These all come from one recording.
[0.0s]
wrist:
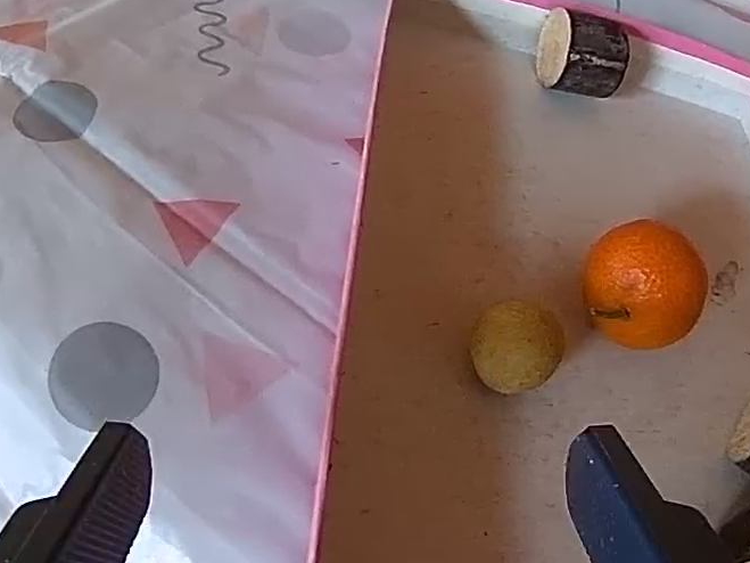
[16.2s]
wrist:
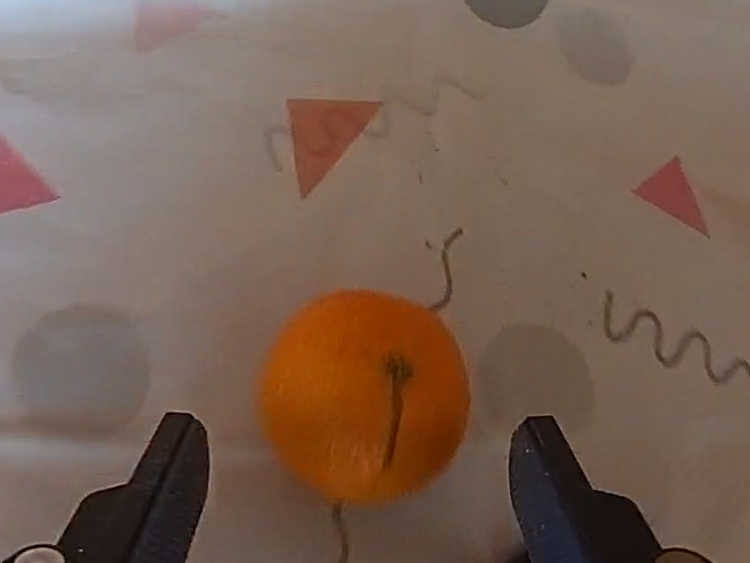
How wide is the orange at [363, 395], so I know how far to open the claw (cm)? 4.0 cm
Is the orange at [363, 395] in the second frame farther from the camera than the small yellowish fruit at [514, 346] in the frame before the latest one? No
